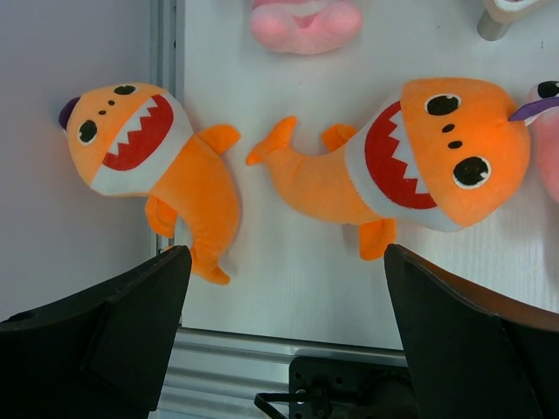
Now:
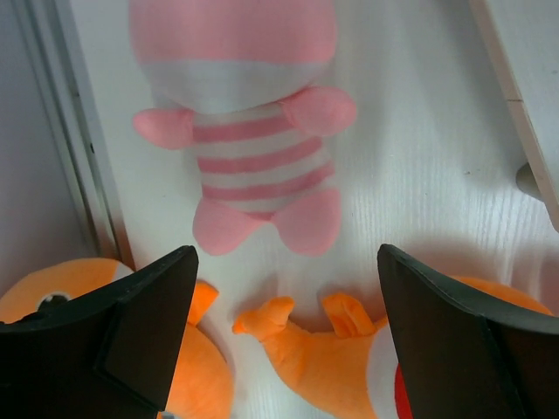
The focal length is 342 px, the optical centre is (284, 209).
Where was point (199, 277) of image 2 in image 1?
[229, 122]
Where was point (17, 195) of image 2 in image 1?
[121, 55]
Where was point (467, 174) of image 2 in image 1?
[438, 27]
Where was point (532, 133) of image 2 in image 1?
out of view
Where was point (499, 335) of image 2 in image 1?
on the gripper
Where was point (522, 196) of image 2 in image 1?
[485, 43]
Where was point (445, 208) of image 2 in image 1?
[422, 55]
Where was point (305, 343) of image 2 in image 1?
[302, 157]
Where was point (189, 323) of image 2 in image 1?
[213, 148]
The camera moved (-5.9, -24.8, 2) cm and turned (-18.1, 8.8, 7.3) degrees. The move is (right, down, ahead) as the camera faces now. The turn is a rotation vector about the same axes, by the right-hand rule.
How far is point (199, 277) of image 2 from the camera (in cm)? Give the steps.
In image 1: (229, 122)
Lens distortion: small
Without the rotation = (229, 122) rotated by (18.1, -8.8, -7.3) degrees = (140, -1)
Disparity in y = -1 - 277 = -278 px
Pixels from centre = -1 - 209 = -210 px
Depth = (focal length × move down - pixels from centre × move ahead) / disparity = (342 × (-24.8) - (-210) × 2) / (-278) = (-8481.6 - (-420)) / (-278) = -8061.6 / (-278) = 29.0 cm
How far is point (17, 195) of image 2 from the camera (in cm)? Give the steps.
In image 1: (121, 55)
Lens distortion: small
Without the rotation = (121, 55) rotated by (18.1, -8.8, -7.3) degrees = (-34, -95)
Disparity in y = -95 - 195 = -290 px
Pixels from centre = -95 - 209 = -304 px
Depth = (focal length × move down - pixels from centre × move ahead) / disparity = (342 × (-24.8) - (-304) × 2) / (-290) = (-8481.6 - (-608)) / (-290) = -7873.6 / (-290) = 27.2 cm
